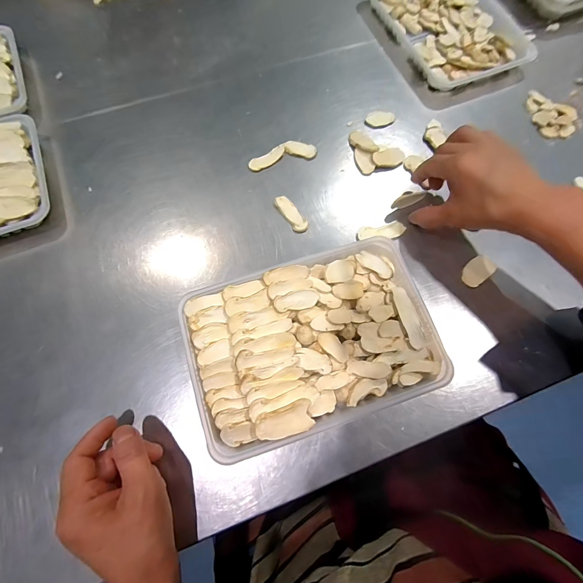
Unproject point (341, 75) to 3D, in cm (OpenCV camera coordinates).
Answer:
(7.0, -30.7, 43.2)

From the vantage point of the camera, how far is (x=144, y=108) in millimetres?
407

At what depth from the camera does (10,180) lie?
33.4 cm

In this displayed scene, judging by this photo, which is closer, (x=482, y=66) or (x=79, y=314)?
(x=79, y=314)

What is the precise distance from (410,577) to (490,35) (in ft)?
2.07

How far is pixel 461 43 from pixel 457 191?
30.3 cm

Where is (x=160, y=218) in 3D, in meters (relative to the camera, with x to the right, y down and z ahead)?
(-0.166, -0.093, 0.386)

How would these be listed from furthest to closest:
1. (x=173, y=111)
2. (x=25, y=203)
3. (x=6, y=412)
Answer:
1. (x=173, y=111)
2. (x=25, y=203)
3. (x=6, y=412)

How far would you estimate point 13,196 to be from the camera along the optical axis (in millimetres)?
323

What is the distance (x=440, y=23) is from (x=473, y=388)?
0.51m

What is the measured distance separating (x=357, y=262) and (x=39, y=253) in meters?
0.35

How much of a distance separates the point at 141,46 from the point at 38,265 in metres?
0.34

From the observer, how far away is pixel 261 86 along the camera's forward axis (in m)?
0.44

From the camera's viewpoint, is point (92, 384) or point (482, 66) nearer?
point (92, 384)

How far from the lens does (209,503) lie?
270 mm

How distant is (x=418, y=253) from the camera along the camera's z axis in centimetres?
34.6

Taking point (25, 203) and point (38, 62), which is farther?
point (38, 62)

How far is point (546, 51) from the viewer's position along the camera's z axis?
447 mm

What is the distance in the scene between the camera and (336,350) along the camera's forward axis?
0.961 ft

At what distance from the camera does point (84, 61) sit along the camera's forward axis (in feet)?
1.39

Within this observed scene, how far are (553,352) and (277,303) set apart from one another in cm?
28.7

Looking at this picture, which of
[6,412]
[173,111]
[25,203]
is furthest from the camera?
[173,111]

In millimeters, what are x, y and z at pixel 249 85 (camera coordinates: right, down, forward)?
(-60, -296, 438)
